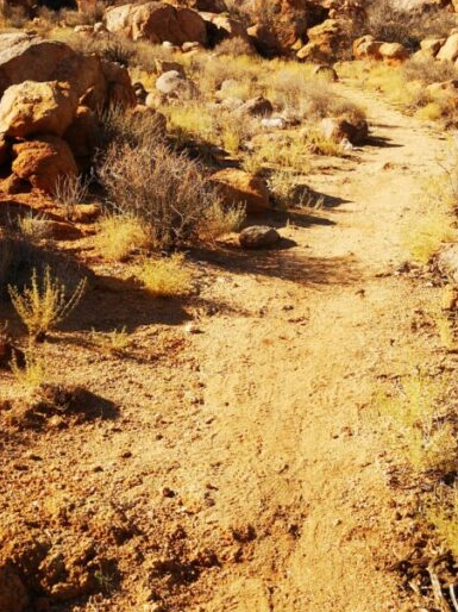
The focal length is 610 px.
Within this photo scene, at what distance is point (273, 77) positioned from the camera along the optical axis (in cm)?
1488

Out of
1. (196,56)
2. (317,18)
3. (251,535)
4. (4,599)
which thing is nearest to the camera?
(4,599)

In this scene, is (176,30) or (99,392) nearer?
(99,392)

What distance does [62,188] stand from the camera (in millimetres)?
6600

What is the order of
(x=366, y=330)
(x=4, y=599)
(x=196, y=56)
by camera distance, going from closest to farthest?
(x=4, y=599), (x=366, y=330), (x=196, y=56)

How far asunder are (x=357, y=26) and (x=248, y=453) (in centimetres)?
2169

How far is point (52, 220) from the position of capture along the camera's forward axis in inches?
235

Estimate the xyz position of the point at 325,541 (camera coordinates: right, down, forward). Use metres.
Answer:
(0.45, 1.07, 3.12)

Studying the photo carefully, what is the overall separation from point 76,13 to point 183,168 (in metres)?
17.9

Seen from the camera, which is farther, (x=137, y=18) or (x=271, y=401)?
(x=137, y=18)

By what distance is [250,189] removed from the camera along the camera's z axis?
7.00m

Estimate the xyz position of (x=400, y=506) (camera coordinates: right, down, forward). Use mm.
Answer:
(842, 955, 3261)

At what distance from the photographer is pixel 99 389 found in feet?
13.3

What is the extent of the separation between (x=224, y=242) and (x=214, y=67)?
1006cm

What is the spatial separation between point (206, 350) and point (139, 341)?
0.50 m

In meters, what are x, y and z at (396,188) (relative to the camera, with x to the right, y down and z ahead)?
(2.25, -1.59, 8.09)

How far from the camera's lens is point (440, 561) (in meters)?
2.97

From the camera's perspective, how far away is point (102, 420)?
3.81 meters

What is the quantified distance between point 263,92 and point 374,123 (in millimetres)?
2874

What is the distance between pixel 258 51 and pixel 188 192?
1586 cm

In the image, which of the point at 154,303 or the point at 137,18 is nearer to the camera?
the point at 154,303

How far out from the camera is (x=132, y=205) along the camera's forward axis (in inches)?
241

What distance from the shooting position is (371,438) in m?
3.70
